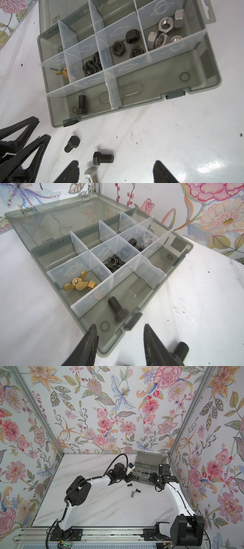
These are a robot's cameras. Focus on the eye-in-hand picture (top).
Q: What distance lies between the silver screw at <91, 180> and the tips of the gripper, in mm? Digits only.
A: 198
